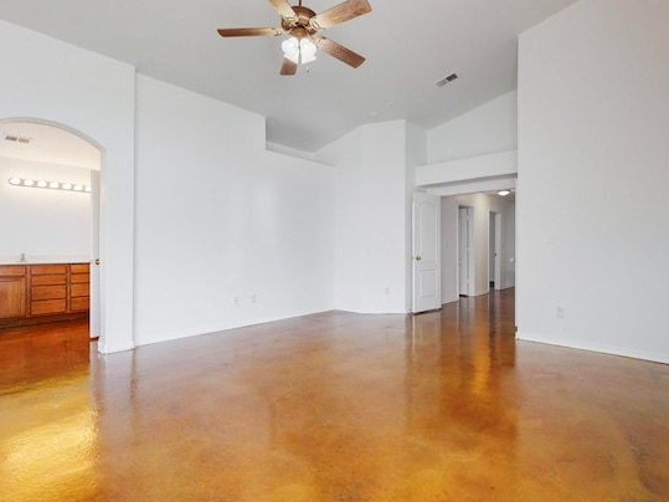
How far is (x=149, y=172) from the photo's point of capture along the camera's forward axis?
14.7 feet

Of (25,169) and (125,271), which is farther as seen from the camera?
(25,169)

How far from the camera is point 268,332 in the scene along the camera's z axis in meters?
5.06

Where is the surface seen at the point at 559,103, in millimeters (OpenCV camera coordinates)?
(2757, -1805, 4279)

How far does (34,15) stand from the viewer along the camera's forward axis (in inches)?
132

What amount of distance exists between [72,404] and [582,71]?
6048mm

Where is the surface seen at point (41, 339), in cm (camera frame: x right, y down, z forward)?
(-377, 114, 474)

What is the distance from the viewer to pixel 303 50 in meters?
2.92

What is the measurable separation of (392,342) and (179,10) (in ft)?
14.0

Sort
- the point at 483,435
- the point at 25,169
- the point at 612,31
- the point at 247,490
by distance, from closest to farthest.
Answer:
the point at 247,490, the point at 483,435, the point at 612,31, the point at 25,169

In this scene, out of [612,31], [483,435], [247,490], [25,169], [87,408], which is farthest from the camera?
[25,169]

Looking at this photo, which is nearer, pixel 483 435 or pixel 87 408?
pixel 483 435

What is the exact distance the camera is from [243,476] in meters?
1.88

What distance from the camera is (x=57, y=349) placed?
429 centimetres

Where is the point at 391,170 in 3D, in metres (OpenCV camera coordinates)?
(1.03, -1.44, 6.36)

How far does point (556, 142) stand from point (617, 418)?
10.5ft

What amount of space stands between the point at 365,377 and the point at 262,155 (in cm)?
383

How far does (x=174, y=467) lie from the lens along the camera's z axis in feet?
6.45

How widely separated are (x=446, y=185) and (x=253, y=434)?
5566mm

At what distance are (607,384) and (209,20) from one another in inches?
202

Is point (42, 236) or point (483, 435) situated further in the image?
point (42, 236)

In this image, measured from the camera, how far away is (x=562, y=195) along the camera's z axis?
14.0 ft

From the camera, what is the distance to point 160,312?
459 cm
